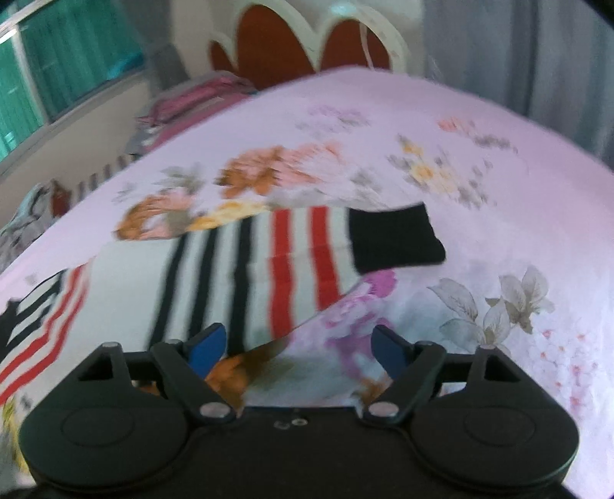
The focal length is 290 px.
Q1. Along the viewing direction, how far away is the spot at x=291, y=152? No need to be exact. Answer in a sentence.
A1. The spot at x=291, y=152 sits about 35 cm away.

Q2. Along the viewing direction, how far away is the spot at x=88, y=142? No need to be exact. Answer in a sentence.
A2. The spot at x=88, y=142 sits about 126 cm away.

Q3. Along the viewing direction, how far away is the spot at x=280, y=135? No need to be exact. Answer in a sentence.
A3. The spot at x=280, y=135 sits about 39 cm away.

